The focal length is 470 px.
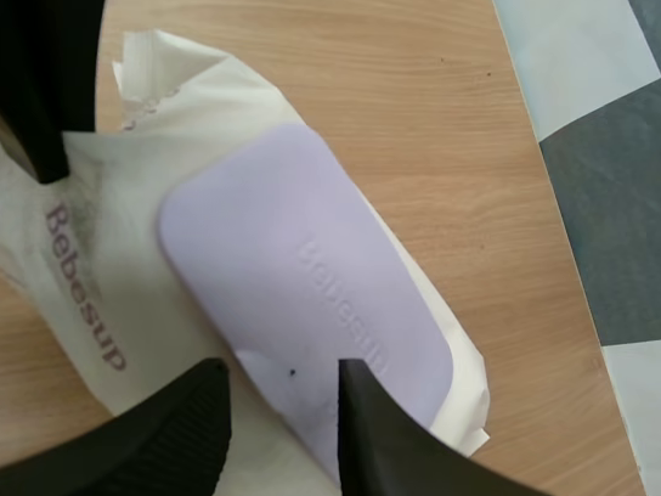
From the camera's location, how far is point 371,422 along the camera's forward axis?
0.08 metres

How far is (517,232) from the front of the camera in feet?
1.02

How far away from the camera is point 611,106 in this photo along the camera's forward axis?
0.30m

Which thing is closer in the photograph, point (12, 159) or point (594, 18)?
point (12, 159)

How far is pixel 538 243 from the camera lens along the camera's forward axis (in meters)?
0.32

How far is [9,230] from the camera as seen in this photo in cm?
11.5

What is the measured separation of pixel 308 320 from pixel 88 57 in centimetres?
7.8

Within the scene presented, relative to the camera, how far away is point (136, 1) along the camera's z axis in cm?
24.2

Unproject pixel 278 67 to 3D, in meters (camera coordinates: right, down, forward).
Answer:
(-0.029, -0.103, 0.267)

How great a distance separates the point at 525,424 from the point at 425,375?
163mm

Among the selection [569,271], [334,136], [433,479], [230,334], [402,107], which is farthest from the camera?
[569,271]

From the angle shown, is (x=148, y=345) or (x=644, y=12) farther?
(x=644, y=12)

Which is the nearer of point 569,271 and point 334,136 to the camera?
point 334,136

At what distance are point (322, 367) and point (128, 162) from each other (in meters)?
0.07

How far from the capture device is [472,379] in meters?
0.17

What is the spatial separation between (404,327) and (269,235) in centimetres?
5.2

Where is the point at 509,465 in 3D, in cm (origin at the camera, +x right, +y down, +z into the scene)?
(10.0, 12.1, 25.8)

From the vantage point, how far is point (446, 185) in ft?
0.97

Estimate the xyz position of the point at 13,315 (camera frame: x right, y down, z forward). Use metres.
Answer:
(-0.123, 0.026, 0.183)

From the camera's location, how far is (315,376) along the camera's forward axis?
0.12 meters

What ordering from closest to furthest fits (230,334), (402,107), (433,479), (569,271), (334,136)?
(433,479) → (230,334) → (334,136) → (402,107) → (569,271)

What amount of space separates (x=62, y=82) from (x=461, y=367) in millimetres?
144

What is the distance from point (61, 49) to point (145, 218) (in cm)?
3.8
